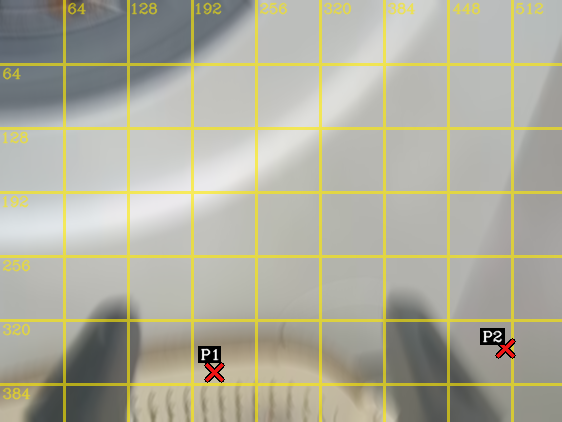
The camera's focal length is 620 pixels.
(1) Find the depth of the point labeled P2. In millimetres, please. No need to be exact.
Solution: Roughly 569mm.
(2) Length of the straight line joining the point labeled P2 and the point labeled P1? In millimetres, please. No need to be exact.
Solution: Roughly 298mm.
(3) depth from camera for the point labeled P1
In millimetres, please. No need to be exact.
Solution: Roughly 411mm.
